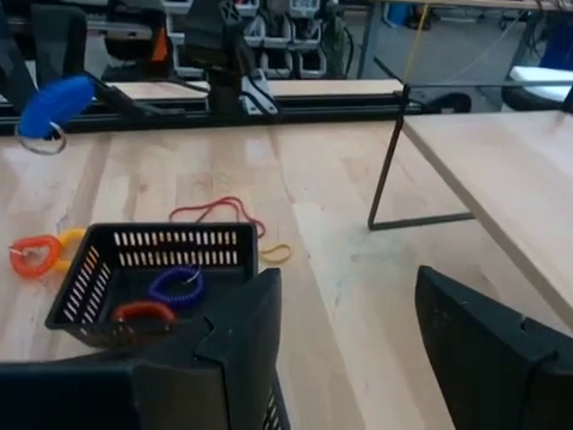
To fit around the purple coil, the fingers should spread 5.0 centimeters.
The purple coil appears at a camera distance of 38.0 centimeters.
